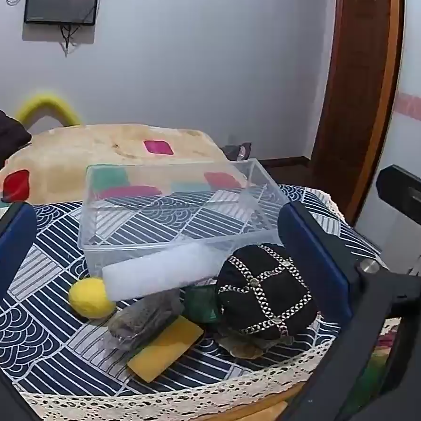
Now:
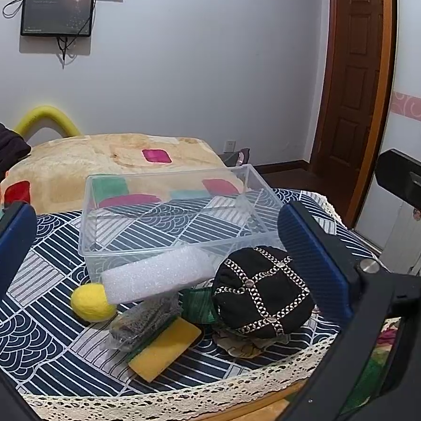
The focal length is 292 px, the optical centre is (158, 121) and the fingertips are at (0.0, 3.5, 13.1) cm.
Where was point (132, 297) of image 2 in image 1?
[133, 294]
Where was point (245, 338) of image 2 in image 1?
[248, 338]
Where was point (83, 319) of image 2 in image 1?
[80, 314]
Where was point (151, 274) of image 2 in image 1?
[153, 270]
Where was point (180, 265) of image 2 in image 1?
[183, 261]
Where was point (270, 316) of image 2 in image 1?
[275, 317]
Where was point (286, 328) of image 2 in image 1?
[292, 330]
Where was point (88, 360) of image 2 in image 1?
[85, 358]
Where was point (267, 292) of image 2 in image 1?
[271, 291]
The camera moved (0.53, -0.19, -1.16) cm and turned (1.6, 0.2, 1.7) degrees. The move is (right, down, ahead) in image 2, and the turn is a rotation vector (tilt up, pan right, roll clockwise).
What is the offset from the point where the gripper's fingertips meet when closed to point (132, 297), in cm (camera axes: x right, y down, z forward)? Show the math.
Same point in image 1: (133, 294)
Lens distortion: too large to triangulate
Estimated depth ≈ 18.4 cm
Right of the camera ≈ -1.9 cm
Down from the camera ≈ 12.9 cm
From the fingertips = (right, down, depth) - fingertips = (-1.9, 12.9, 18.4) - (0.0, 3.5, 13.1) = (-1.9, 9.4, 5.3) cm
Is that point where the fingertips would close? no
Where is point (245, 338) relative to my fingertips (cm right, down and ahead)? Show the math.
Same point in image 1: (248, 338)
Lens distortion: too large to triangulate
Estimated depth ≈ 21.4 cm
Right of the camera ≈ 8.4 cm
Down from the camera ≈ 20.9 cm
From the fingertips = (right, down, depth) - fingertips = (8.4, 20.9, 21.4) - (0.0, 3.5, 13.1) = (8.4, 17.4, 8.3) cm
Is that point where the fingertips would close? no
